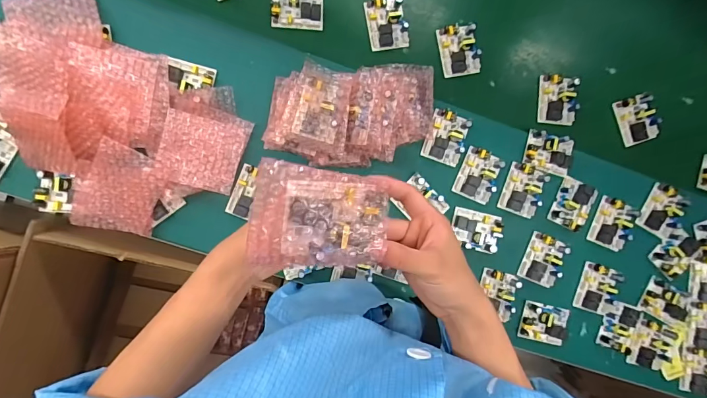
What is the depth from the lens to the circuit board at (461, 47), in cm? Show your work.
Edges: (455, 23), (465, 75)
True size across the line of sight: about 8.8 cm
Apparent size = sqrt((465 - 455)^2 + (75 - 23)^2) = 53 px
Focal length: about 390 px
Distance = focal length * true size / apparent size = 390 * 8.8 / 53 = 64.8 cm
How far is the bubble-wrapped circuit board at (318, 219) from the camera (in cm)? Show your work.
Edges: (248, 212), (387, 212)
True size across the line of sight: about 11.3 cm
Apparent size = 387 - 248 = 139 px
Distance = focal length * true size / apparent size = 390 * 11.3 / 139 = 31.7 cm
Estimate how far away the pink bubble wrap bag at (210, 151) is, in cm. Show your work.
Edges: (161, 135), (241, 157)
True size across the line of sight: about 12.3 cm
Apparent size = sqrt((241 - 161)^2 + (157 - 135)^2) = 83 px
Distance = focal length * true size / apparent size = 390 * 12.3 / 83 = 57.8 cm
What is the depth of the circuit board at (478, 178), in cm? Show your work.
Edges: (489, 151), (469, 199)
True size across the line of sight: about 8.5 cm
Apparent size = sqrt((489 - 469)^2 + (199 - 151)^2) = 52 px
Distance = focal length * true size / apparent size = 390 * 8.5 / 52 = 63.8 cm
